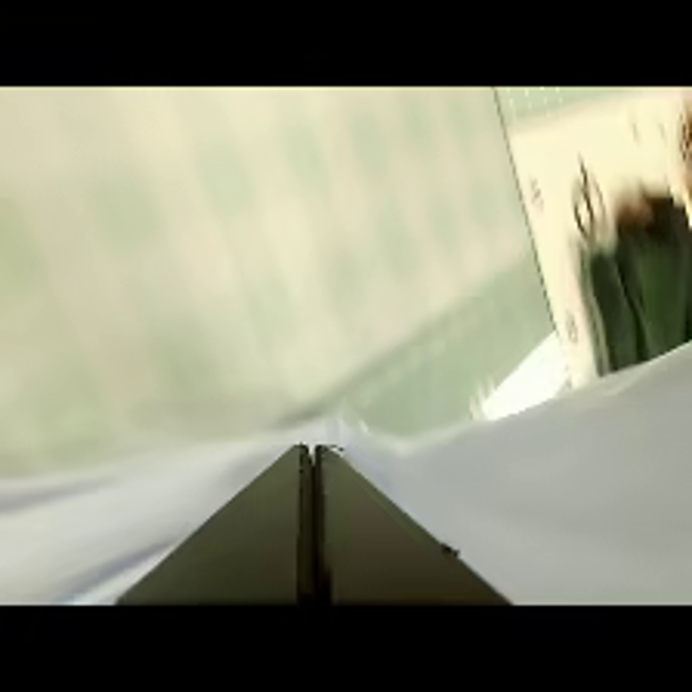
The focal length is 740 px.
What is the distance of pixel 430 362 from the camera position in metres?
0.581

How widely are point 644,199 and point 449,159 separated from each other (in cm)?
52.7

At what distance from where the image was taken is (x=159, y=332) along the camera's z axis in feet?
1.260

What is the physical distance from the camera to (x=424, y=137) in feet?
1.944

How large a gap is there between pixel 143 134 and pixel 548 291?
513 millimetres

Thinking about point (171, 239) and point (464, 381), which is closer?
point (171, 239)

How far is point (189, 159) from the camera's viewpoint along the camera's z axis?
0.403m

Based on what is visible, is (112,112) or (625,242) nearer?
(112,112)

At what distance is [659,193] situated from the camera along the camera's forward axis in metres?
1.079

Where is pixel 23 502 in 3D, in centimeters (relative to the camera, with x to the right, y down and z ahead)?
(-13.1, 6.3, 32.5)

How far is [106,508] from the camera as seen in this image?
356 millimetres

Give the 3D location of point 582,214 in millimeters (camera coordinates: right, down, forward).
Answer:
(300, -166, 856)

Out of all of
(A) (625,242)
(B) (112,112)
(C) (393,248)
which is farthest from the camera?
(A) (625,242)

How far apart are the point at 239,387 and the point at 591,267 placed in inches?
22.70

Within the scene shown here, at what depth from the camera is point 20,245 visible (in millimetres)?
328

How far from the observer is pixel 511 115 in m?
0.734

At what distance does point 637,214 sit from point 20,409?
0.901 metres

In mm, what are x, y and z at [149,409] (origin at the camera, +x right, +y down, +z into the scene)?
(-88, 26, 378)

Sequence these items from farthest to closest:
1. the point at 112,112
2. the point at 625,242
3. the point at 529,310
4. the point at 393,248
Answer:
the point at 625,242 → the point at 529,310 → the point at 393,248 → the point at 112,112

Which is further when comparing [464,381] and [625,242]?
[625,242]

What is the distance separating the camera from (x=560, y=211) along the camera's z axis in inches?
32.02

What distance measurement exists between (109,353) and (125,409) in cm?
2.9

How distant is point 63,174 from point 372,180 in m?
0.249
